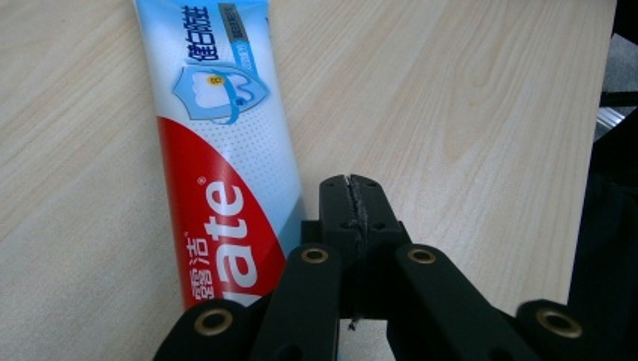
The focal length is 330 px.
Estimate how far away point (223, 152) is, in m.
0.098
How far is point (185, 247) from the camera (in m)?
0.093
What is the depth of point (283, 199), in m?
0.088
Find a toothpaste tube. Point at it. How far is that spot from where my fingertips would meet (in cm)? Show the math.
Where the fingertips would meet: pixel (346, 202), depth ≈ 11.4 cm
Toothpaste tube: pixel (233, 185), depth ≈ 9.6 cm
Ahead = object depth - fingertip depth = 9.6 - 11.4 = -1.8 cm
Right of the fingertips ≈ -3.5 cm
Down from the fingertips ≈ -0.6 cm
Distance = √(ahead² + right² + down²) = √((-1.8)² + (-3.5)² + (-0.6)²) = 4.0 cm
